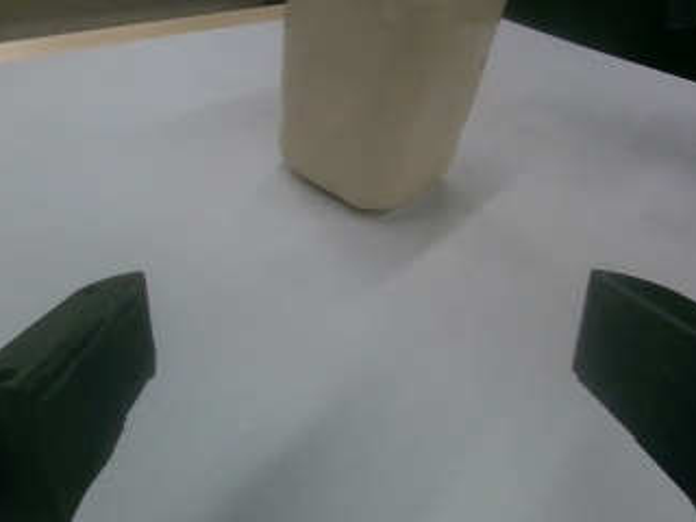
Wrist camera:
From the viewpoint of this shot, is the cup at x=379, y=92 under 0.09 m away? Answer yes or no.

no

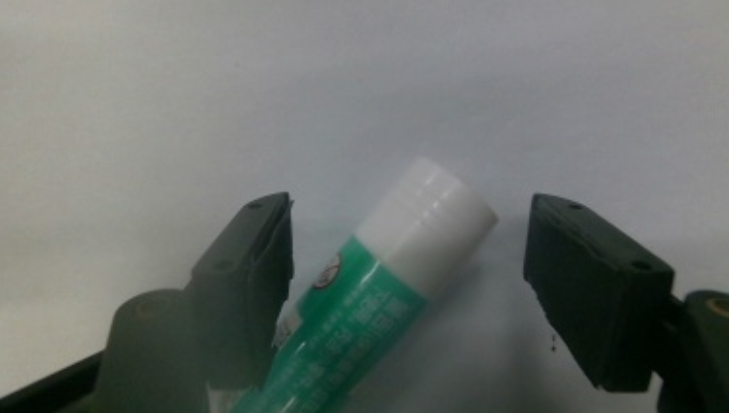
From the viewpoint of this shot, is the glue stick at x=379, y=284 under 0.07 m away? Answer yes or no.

no

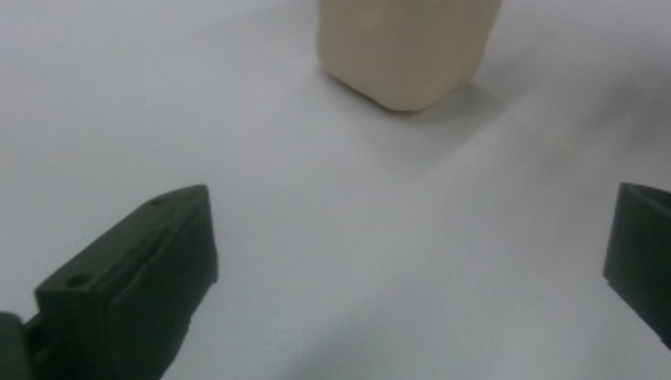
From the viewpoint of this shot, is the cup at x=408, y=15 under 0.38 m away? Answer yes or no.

yes

